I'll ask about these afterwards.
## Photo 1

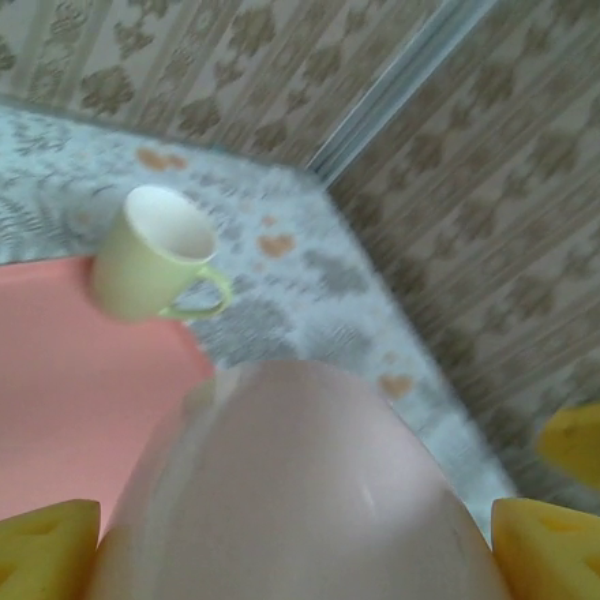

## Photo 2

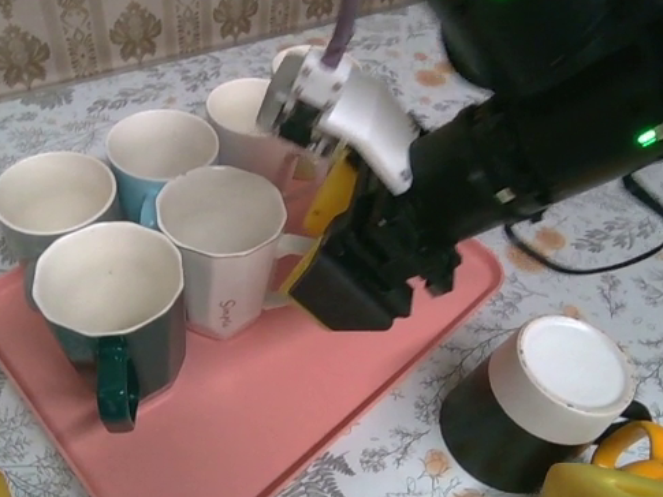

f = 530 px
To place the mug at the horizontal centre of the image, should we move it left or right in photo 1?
Right.
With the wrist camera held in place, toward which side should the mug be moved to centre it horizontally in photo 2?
Right.
